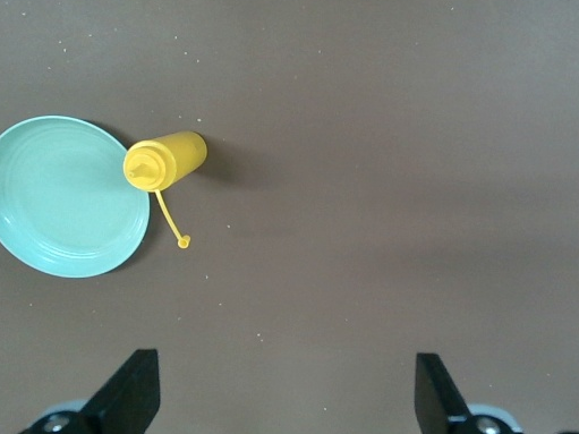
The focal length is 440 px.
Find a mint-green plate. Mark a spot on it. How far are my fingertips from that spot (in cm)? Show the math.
Where the fingertips would meet: pixel (291, 362), depth ~ 16.4 cm
Mint-green plate: pixel (59, 203), depth ~ 53.8 cm
Ahead = object depth - fingertip depth = 53.8 - 16.4 = 37.4 cm
Right of the fingertips ~ -31.1 cm
Down from the fingertips ~ -5.9 cm
Total distance = sqrt(ahead**2 + right**2 + down**2) = sqrt(37.4**2 + (-31.1)**2 + (-5.9)**2) = 49.0 cm
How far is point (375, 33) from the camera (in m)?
0.51
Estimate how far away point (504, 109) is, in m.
0.53
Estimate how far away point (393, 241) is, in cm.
56.8
